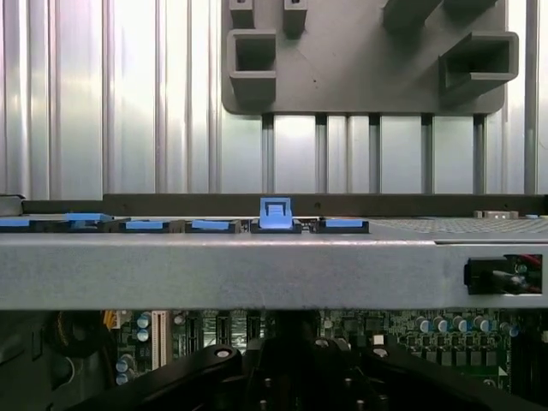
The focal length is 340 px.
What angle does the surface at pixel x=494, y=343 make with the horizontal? about 1 deg
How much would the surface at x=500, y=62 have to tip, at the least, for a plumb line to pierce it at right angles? about 79 deg
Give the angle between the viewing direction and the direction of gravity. about 2 deg
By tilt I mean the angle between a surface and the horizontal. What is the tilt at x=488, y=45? about 75 deg
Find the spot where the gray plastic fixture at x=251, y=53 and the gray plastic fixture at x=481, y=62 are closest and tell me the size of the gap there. about 4.6 in
